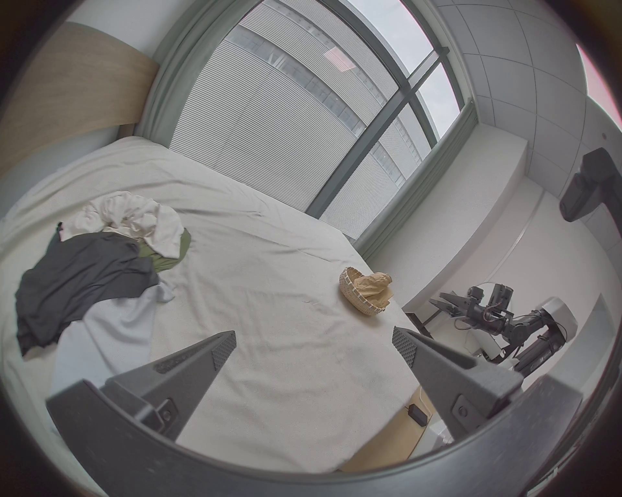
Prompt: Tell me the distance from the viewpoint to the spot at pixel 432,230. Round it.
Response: Around 1.7 m

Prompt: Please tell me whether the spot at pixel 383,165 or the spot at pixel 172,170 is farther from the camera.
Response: The spot at pixel 383,165

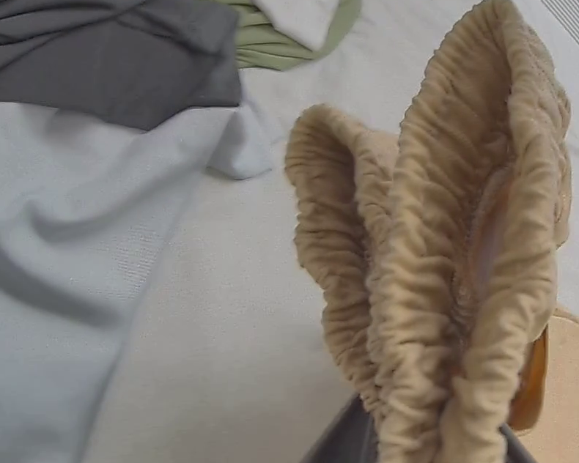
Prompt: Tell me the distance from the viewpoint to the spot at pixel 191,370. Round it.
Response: Around 0.2 m

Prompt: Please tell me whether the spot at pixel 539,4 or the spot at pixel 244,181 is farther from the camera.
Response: The spot at pixel 539,4

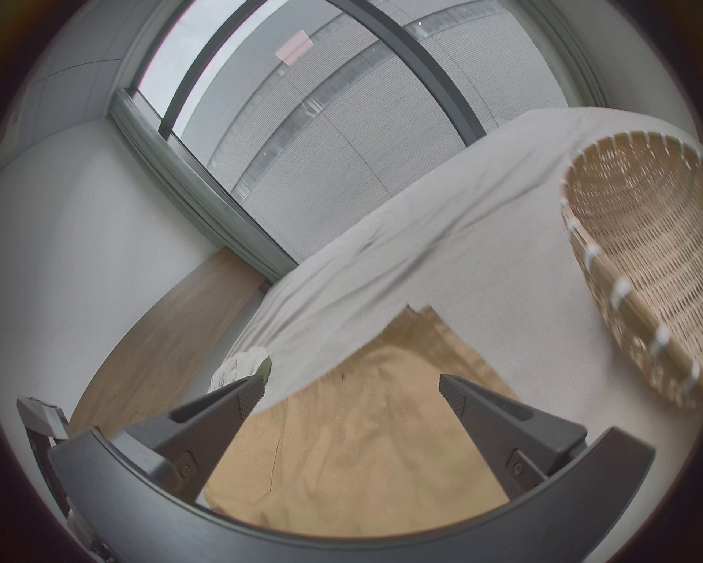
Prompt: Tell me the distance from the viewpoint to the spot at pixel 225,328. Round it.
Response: Around 1.0 m

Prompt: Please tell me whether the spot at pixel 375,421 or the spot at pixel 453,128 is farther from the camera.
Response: The spot at pixel 453,128

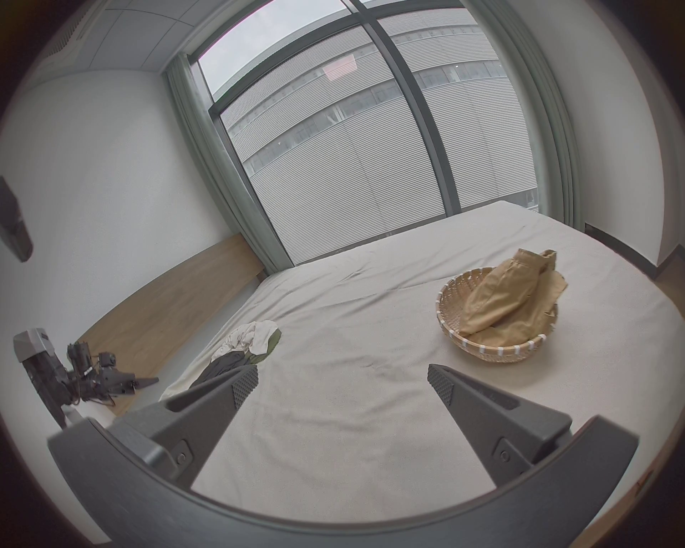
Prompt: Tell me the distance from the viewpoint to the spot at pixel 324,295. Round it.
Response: Around 0.9 m

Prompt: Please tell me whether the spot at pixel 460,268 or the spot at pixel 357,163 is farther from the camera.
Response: The spot at pixel 357,163

